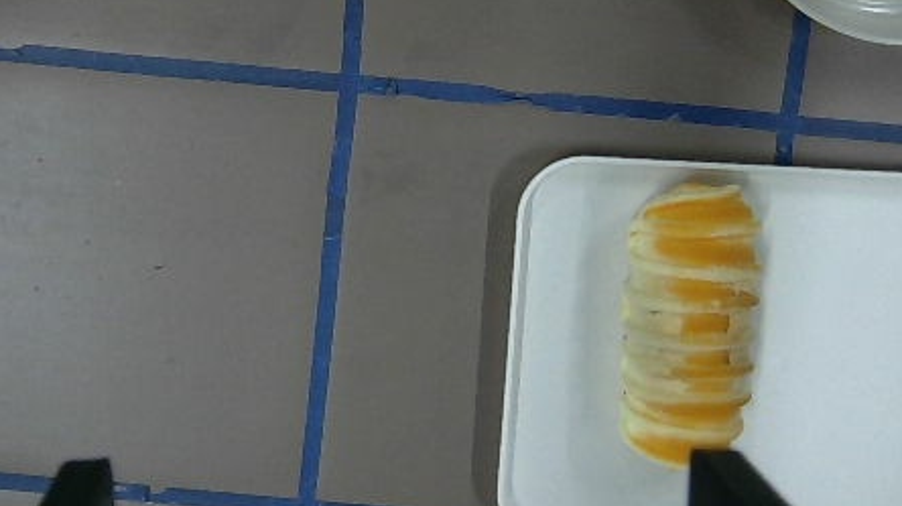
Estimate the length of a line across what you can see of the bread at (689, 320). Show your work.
Real size ~ 6.6 cm
Opposite edges: (621, 318), (755, 323)
Size in pixels = sqrt((755 - 621)**2 + (323 - 318)**2) = 134 px
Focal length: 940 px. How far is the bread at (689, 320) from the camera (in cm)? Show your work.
Distance = focal length * real size / size in pixels = 940 * 6.6 / 134 = 46.3 cm
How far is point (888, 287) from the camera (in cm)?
51.4
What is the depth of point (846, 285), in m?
0.514
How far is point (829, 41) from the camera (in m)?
0.502
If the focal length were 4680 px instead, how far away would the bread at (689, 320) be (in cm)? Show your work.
Distance = focal length * real size / size in pixels = 4680 * 6.6 / 134 = 230.5 cm
